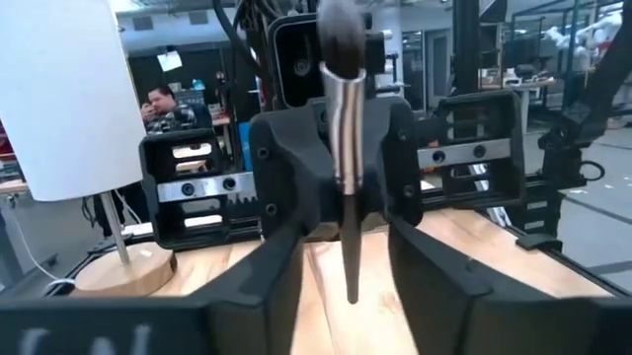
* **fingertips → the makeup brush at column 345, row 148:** 1.4 in
